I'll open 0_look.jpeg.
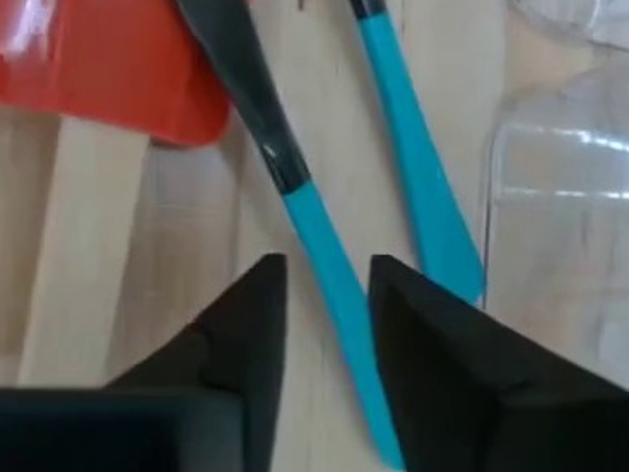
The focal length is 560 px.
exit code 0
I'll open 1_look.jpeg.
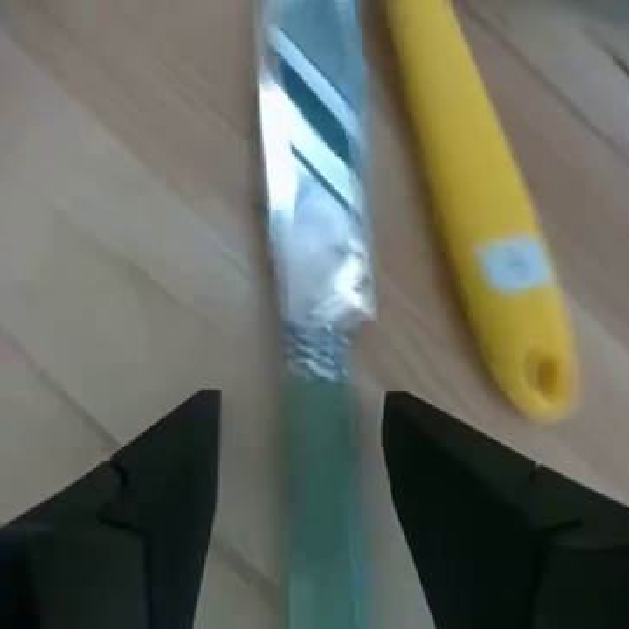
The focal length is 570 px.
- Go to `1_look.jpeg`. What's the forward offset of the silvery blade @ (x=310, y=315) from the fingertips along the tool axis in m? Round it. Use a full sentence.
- The along-axis distance from the fingertips to the silvery blade @ (x=310, y=315) works out to 0.01 m.
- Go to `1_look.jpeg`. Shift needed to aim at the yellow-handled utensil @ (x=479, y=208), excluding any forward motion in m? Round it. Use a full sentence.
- To center the yellow-handled utensil @ (x=479, y=208) on the tool axis, the gripper moves 0.04 m to the right and 0.04 m up.
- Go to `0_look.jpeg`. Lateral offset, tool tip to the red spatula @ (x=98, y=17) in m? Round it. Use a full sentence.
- The left/right displacement of the red spatula @ (x=98, y=17) relative to the tool tip is 0.05 m to the left.
